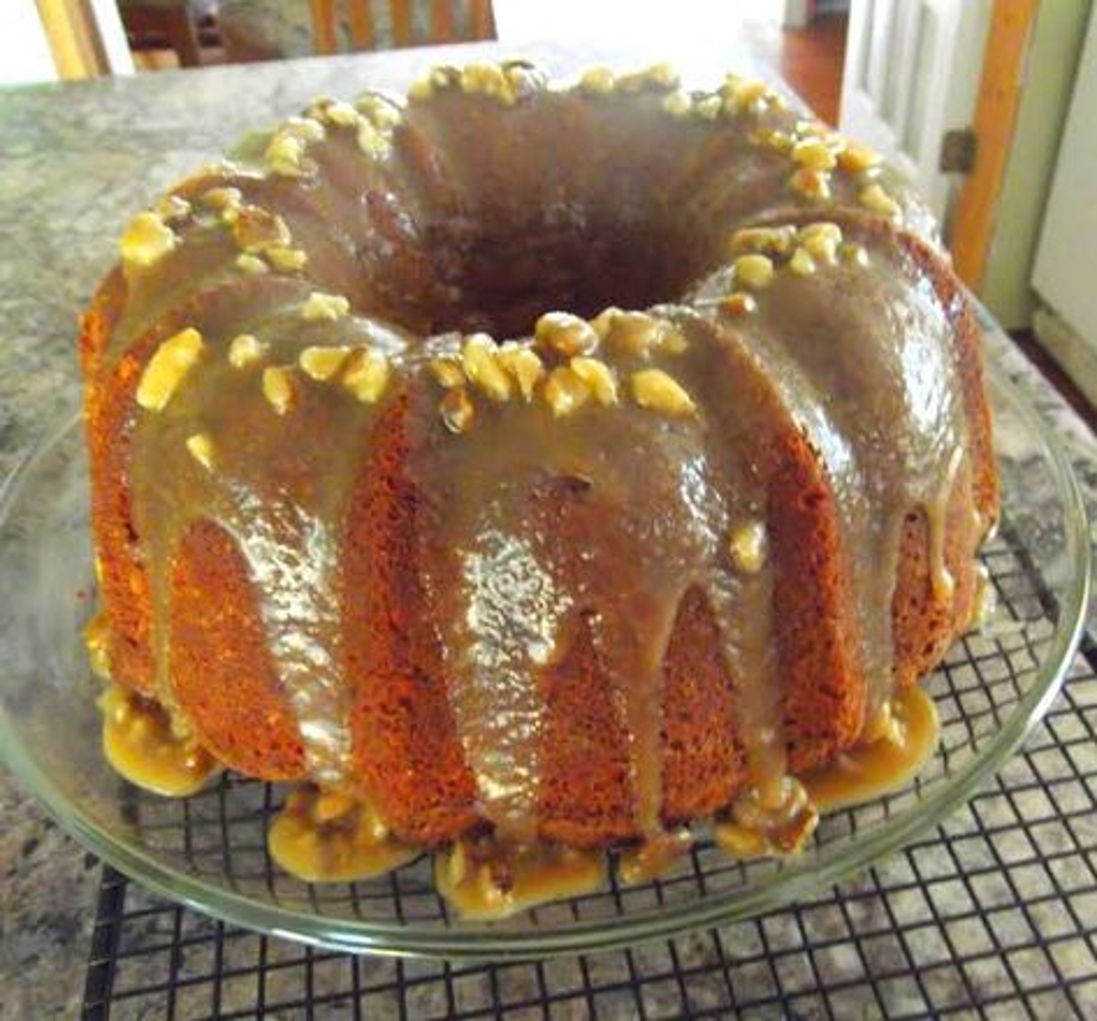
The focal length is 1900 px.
To pick up the bundt cake at pixel <534, 453>, how wide is it across (mm)?
=> Maybe 233 mm.
Depth of the nut piece on glaze at pixel <168, 367> from the viewer (mm)?
=> It's 495 mm away.
Measure the nut piece on glaze at pixel <168, 367> for me, longest side. (Unit: mm)
=> I'd put the nut piece on glaze at pixel <168, 367> at 24 mm.
